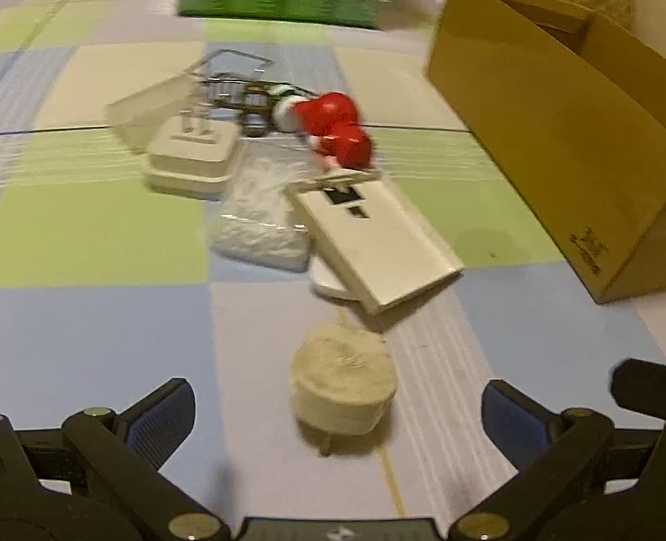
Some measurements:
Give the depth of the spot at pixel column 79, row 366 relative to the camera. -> 8.7 inches.
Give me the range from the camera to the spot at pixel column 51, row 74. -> 15.9 inches.
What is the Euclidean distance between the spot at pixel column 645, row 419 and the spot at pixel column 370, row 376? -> 7.5 inches.
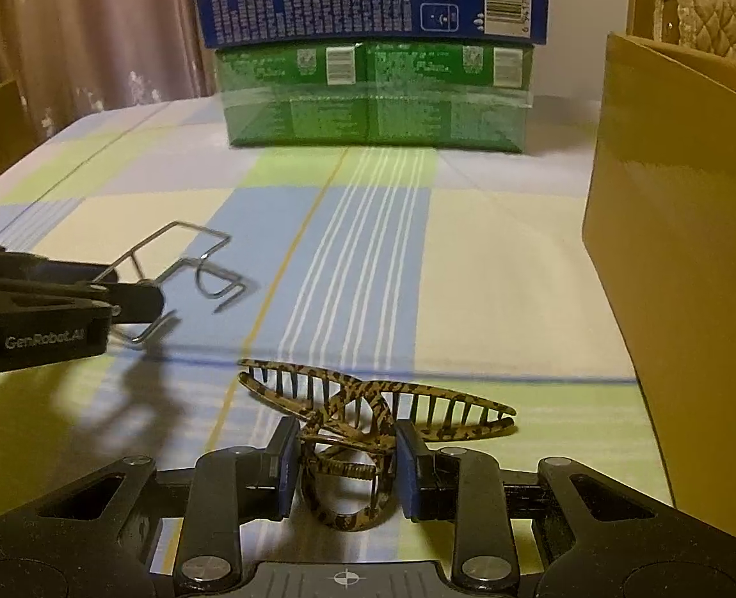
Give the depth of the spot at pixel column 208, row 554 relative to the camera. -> 2.3 inches.
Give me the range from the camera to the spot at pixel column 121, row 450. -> 6.8 inches.
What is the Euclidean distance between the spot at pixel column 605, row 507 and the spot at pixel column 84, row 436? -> 7.8 inches.
